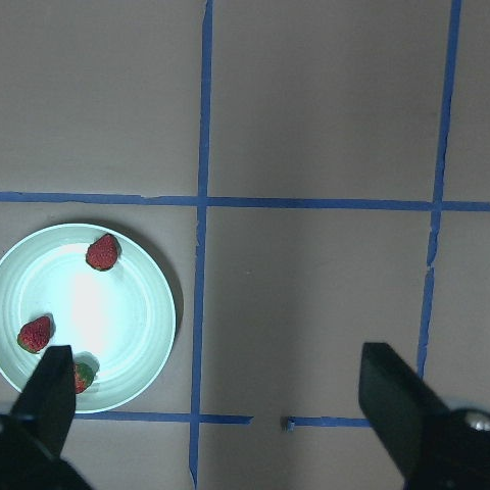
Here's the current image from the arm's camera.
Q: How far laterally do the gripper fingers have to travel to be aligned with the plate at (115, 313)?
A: 8.8 cm left to line up with the plate.
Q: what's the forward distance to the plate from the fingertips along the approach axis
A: Still 32.4 cm.
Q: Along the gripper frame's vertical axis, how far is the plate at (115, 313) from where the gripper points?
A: It's 10.4 cm down.
